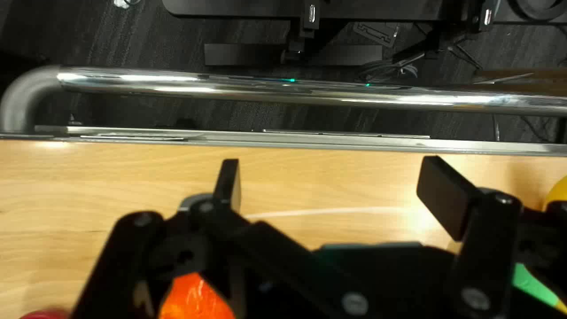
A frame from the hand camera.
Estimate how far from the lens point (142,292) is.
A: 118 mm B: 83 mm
B: 83 mm
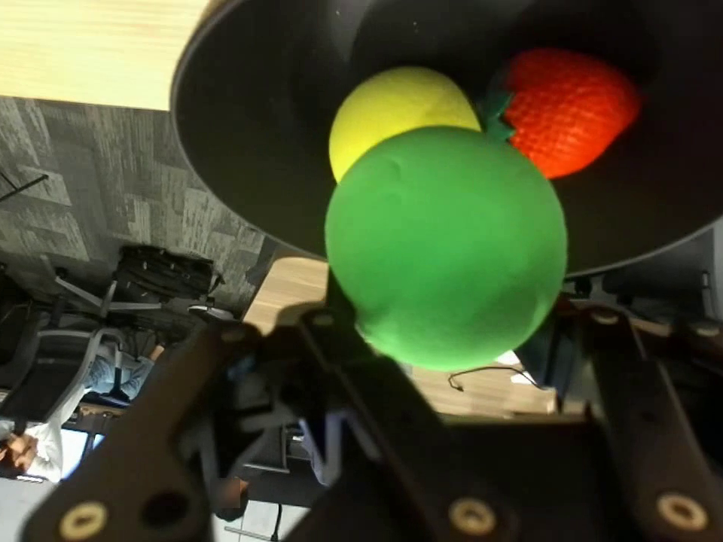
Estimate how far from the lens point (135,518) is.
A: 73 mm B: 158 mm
A: 73 mm
